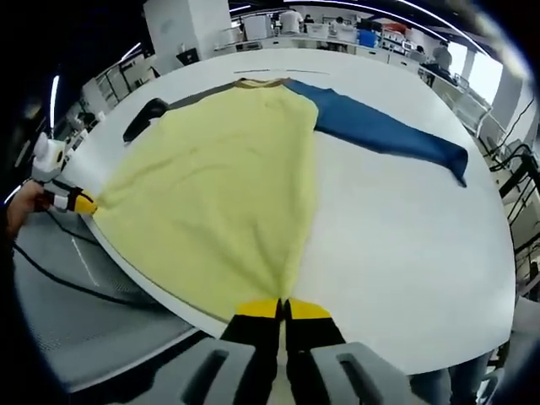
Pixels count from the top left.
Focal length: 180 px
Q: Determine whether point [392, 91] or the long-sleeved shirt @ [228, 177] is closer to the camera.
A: the long-sleeved shirt @ [228, 177]
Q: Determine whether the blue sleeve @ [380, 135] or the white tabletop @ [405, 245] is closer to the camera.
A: the white tabletop
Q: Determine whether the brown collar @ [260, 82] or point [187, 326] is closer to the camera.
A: point [187, 326]
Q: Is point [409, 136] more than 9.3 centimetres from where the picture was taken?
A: yes
